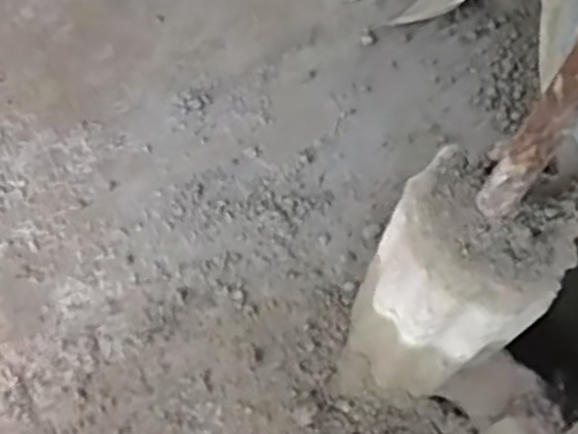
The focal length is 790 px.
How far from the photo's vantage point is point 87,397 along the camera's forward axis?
139.8 centimetres

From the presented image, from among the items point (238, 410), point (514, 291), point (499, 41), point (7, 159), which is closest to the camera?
point (514, 291)

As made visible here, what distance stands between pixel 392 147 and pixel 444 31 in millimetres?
324

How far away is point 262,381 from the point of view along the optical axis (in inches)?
55.80

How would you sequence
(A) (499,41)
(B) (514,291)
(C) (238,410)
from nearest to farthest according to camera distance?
(B) (514,291) < (C) (238,410) < (A) (499,41)

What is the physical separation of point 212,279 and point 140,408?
0.891 ft

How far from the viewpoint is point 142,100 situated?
1.656 metres

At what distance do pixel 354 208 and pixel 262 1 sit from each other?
52.8 cm

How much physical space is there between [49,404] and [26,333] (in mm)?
140

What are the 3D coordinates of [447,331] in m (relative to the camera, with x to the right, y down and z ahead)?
(0.213, 0.155, 1.090)

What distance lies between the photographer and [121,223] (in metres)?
1.533

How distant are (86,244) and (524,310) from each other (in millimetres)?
856

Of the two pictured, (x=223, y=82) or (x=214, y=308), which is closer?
(x=214, y=308)

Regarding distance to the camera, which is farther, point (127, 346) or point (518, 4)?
point (518, 4)

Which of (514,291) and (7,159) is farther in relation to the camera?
(7,159)

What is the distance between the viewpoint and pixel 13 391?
1.385 m

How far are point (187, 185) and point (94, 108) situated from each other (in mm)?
266

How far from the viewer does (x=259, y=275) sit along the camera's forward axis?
1507mm

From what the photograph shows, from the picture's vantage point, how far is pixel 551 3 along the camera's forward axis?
1103 millimetres

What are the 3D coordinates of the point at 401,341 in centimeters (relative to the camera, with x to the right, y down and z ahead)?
(16.6, 18.4, 118.7)

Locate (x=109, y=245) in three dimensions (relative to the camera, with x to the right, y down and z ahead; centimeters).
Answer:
(-34.6, 5.4, 151.3)

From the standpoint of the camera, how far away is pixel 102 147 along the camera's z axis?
5.220ft

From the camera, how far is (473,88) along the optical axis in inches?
67.21
